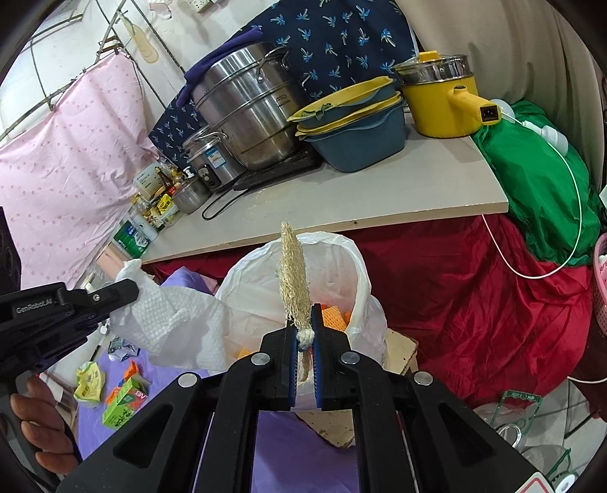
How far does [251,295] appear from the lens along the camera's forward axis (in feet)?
1.297

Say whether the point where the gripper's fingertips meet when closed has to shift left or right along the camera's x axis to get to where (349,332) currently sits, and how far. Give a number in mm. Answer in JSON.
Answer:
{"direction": "right", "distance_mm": 40}

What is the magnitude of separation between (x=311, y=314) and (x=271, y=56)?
0.561 meters

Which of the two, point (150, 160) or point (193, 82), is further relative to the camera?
point (150, 160)

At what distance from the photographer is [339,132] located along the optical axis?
350mm

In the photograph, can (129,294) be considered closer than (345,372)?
No

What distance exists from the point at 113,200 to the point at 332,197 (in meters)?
1.231

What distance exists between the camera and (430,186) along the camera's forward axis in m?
0.288

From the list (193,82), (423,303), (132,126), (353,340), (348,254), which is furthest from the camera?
(132,126)

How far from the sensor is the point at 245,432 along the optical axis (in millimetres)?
48

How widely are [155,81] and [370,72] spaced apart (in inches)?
46.61

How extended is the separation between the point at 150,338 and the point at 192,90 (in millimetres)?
581

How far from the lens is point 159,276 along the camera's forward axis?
870 millimetres

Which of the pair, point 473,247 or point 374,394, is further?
point 473,247

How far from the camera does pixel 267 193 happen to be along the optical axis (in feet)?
1.877

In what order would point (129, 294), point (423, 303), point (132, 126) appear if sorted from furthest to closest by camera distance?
point (132, 126)
point (423, 303)
point (129, 294)

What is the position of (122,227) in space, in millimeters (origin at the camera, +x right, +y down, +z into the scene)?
(-914, -139, 908)

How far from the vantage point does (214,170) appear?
2.515 feet

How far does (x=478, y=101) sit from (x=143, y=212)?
135.9 cm

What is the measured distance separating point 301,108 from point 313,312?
552 millimetres

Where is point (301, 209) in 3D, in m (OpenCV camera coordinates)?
(-0.007, -0.081, 0.417)

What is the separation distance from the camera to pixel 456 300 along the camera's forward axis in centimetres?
51.3

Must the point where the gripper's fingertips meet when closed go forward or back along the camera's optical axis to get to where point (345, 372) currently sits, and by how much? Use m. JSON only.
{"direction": "back", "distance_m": 0.054}

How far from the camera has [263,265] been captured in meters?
0.395

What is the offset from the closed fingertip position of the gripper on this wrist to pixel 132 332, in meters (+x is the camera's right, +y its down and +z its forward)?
(-0.135, 0.023, 0.010)

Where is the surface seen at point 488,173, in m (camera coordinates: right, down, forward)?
(0.260, -0.117, 0.245)

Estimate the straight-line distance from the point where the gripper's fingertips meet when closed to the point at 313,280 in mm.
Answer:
294
